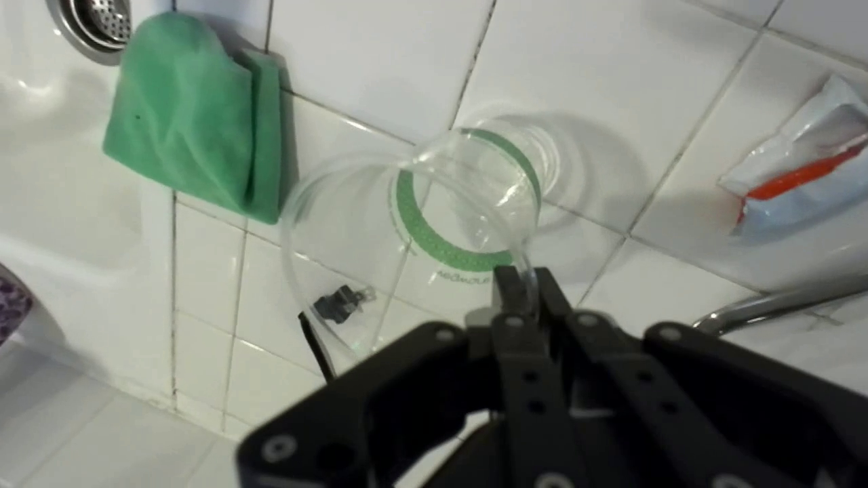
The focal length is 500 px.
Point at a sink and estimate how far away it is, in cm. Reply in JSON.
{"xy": [67, 204], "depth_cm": 38.0}
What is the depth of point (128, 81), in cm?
28.9
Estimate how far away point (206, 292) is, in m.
0.39
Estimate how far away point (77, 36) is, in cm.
30.0
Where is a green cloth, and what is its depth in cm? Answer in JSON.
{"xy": [190, 116], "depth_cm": 27.5}
